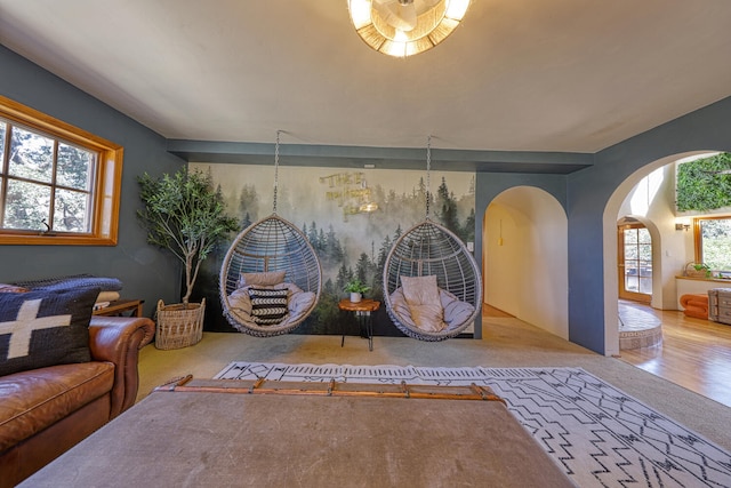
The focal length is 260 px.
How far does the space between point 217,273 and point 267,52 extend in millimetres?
2781

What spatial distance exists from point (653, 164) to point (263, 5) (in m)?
3.56

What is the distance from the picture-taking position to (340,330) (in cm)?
352

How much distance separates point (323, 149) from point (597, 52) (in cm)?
249

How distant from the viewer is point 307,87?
81.7 inches

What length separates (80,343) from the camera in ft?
4.82

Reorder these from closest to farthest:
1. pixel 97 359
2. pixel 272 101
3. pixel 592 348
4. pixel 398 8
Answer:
pixel 398 8 → pixel 97 359 → pixel 272 101 → pixel 592 348

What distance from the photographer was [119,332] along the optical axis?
1541 mm

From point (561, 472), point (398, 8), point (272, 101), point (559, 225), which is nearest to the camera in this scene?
point (561, 472)

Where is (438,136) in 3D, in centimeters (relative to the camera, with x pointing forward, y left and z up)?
(288, -80, 118)

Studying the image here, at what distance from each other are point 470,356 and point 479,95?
8.35ft

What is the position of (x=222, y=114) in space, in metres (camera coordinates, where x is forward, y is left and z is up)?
(2.53, 1.38, 1.24)

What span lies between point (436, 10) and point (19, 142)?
2974 mm

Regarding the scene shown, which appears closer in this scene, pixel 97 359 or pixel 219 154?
pixel 97 359

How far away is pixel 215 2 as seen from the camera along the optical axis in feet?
4.50

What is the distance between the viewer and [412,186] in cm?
361

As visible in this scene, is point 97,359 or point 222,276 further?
point 222,276

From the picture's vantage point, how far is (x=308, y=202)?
3.58 meters

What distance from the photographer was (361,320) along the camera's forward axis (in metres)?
3.45

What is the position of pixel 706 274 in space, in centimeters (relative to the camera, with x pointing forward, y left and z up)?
(511, -663, -60)

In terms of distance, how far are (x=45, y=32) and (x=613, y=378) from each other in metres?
4.95

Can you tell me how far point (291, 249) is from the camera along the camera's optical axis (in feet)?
11.4

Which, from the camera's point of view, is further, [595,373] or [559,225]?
[559,225]
